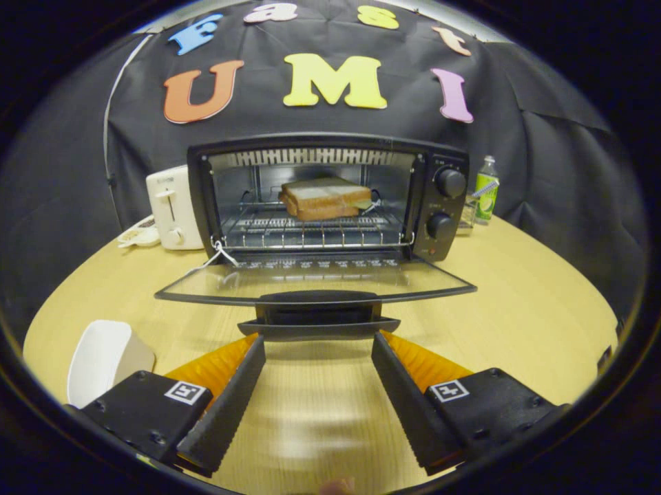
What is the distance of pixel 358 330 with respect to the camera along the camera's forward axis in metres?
0.149

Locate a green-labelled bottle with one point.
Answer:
[487,188]

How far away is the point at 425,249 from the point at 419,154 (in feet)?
0.515

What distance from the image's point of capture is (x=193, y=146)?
0.709ft

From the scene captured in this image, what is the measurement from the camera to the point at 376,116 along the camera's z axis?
686mm

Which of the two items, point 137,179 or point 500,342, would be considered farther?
point 137,179

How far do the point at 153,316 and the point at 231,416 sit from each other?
232 millimetres

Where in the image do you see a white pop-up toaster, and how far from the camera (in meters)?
(173, 209), 0.344 meters

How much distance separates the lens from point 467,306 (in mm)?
251

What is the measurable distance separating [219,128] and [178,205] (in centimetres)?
52.0

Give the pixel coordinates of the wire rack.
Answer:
(313, 230)

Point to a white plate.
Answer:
[103, 357]

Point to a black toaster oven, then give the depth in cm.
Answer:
(441,206), 27.9 cm

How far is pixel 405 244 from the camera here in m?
0.310

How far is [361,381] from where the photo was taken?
159 mm

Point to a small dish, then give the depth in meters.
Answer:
(139, 235), 0.419 meters

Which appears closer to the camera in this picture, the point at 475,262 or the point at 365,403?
the point at 365,403

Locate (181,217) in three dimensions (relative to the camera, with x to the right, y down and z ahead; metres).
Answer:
(-0.276, -0.068, 0.353)

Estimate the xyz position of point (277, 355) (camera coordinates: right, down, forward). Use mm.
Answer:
(-48, 115, 183)

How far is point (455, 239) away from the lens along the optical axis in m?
0.464

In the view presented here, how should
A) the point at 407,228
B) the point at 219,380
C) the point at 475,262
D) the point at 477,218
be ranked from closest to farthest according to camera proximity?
the point at 219,380, the point at 407,228, the point at 475,262, the point at 477,218

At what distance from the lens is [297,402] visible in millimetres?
137

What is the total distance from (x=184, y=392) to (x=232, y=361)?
0.048 meters
